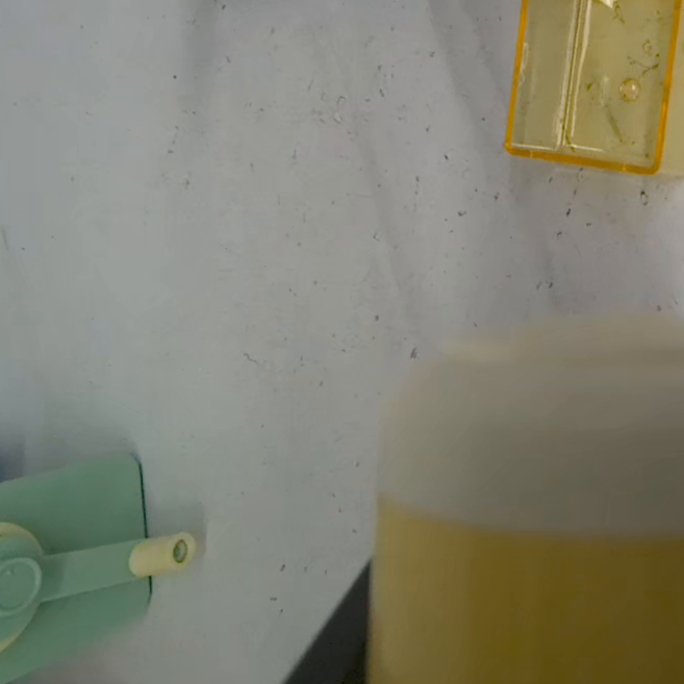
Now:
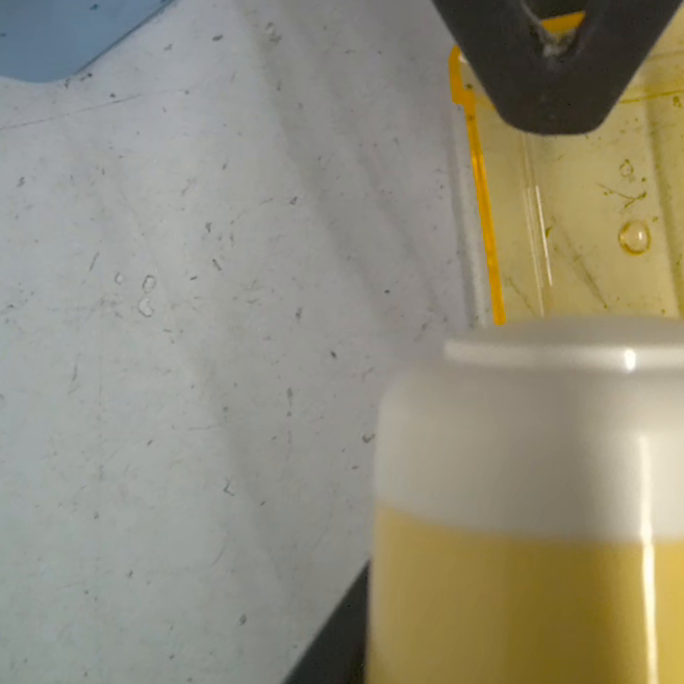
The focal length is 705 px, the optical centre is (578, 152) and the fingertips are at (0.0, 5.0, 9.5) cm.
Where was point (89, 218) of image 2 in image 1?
[310, 57]
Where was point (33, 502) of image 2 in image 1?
[265, 232]
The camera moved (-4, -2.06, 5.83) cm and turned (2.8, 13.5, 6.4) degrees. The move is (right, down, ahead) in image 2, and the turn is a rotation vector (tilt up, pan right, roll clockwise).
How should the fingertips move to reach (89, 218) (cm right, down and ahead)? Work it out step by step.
Same point in image 1: (310, 57)
Lens distortion: small, but non-square pixels can throw off triangulation
Depth by eye ~ 16.1 cm
Right of the camera = (x - centre x) * depth / focal length = (89 - 578) * 16.1 / 705 = -11.2 cm
Down from the camera = (y - centre y) * depth / focal length = (218 - 152) * 16.1 / 705 = 1.5 cm
Offset = (right, down, depth) - fingertips = (-11.2, 1.5, 16.1) - (0.0, 5.0, 9.5) = (-11.2, -3.5, 6.6) cm
Between the fingers? no
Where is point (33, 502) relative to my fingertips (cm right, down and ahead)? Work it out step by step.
Same point in image 1: (265, 232)
Lens distortion: small, but non-square pixels can throw off triangulation
Depth by eye ~ 15.6 cm
Right of the camera ~ -12.1 cm
Down from the camera ~ 7.3 cm
Offset = (right, down, depth) - fingertips = (-12.1, 7.3, 15.6) - (0.0, 5.0, 9.5) = (-12.1, 2.3, 6.1) cm
Between the fingers? no
